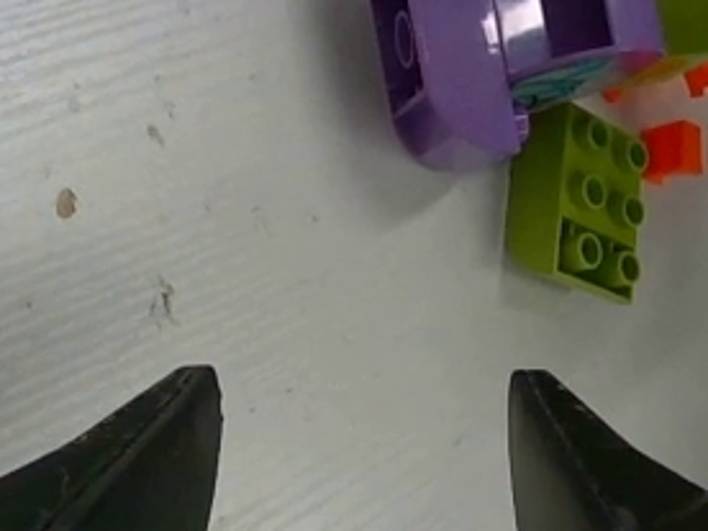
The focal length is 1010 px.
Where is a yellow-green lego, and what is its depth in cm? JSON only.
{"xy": [578, 170], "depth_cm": 26.2}
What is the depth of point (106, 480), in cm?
9.8
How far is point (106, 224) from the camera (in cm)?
19.6
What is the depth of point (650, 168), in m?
0.307
